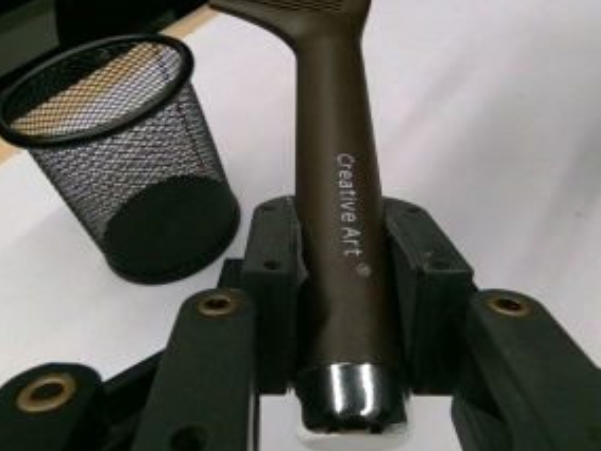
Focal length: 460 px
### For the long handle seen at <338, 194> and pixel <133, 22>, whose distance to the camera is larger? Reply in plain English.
Between the long handle seen at <338, 194> and pixel <133, 22>, the more distant from the lens is pixel <133, 22>.

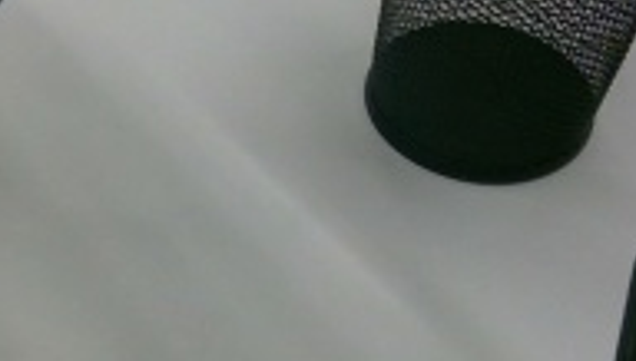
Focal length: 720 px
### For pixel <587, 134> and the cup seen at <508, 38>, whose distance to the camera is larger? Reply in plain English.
Between pixel <587, 134> and the cup seen at <508, 38>, the more distant from the lens is pixel <587, 134>.

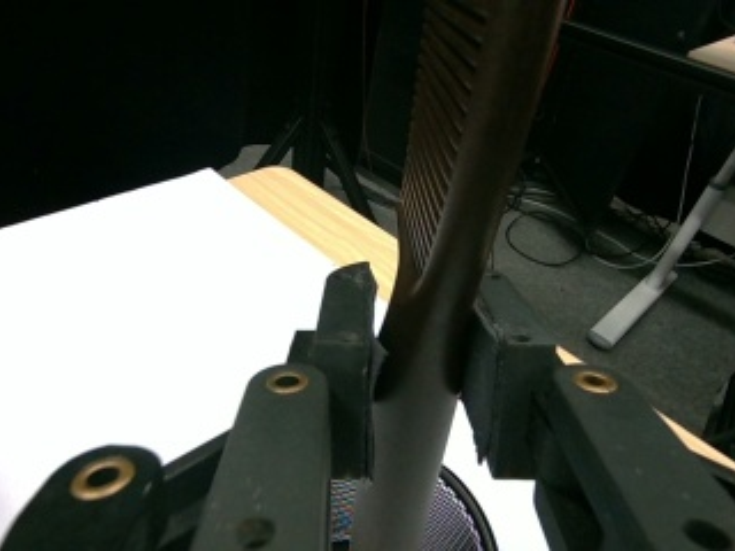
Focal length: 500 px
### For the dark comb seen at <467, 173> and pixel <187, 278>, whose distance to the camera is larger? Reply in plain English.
Between the dark comb seen at <467, 173> and pixel <187, 278>, the more distant from the lens is pixel <187, 278>.

